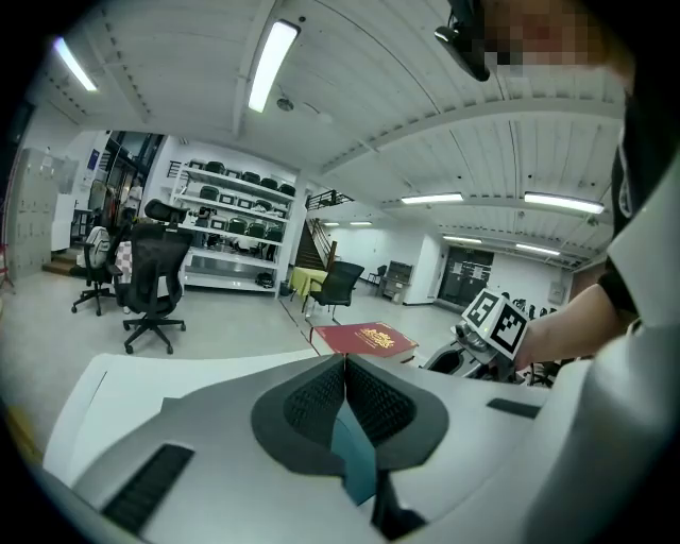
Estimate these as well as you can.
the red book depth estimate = 0.42 metres.
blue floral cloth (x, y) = Blue floral cloth not visible.
